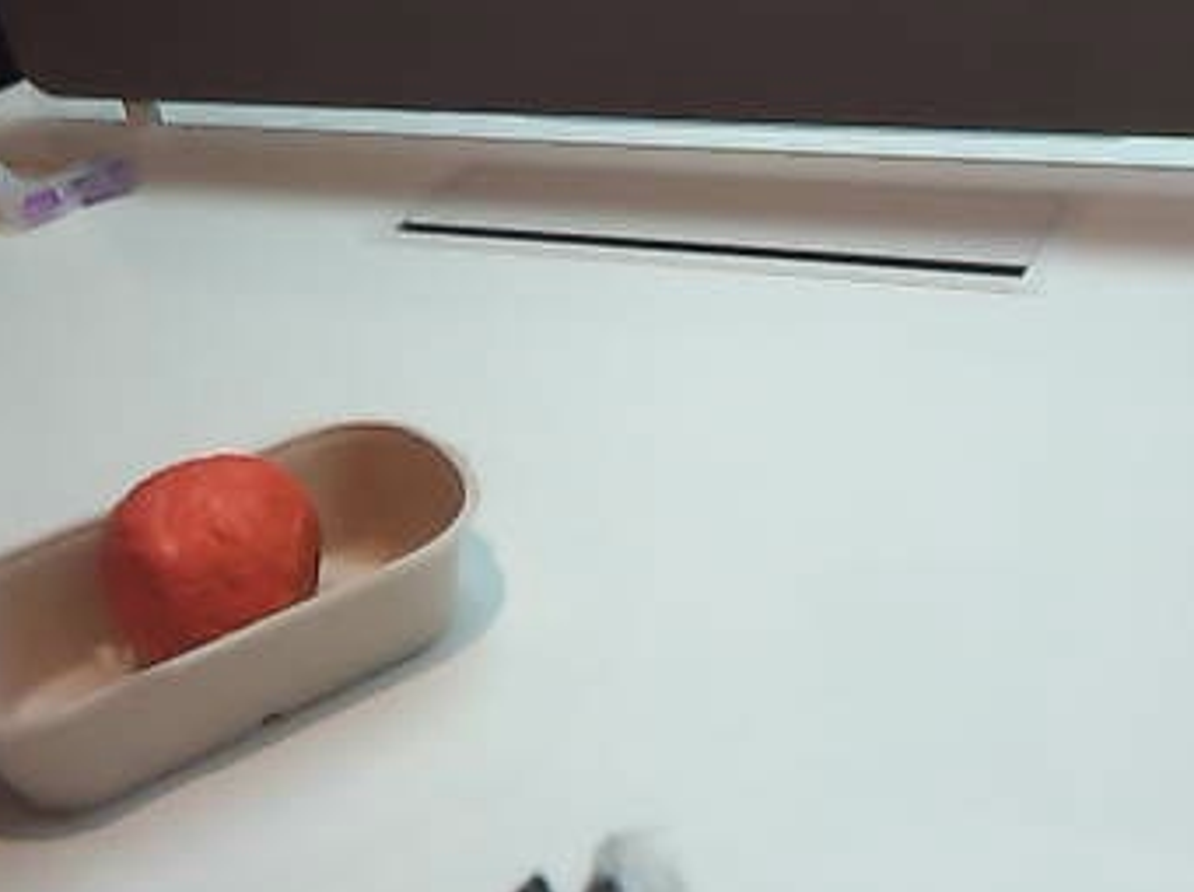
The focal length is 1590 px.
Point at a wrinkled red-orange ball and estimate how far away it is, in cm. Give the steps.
Pixel: (215, 540)
Edges: (170, 466), (242, 626)
Apparent size = sqrt((242 - 170)^2 + (626 - 466)^2) = 175 px
Real size ≈ 6.2 cm
Distance = focal length * real size / apparent size = 1590 * 6.2 / 175 = 56.3 cm
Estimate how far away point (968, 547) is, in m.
0.584
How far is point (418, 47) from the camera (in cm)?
102.6
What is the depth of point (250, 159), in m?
1.077
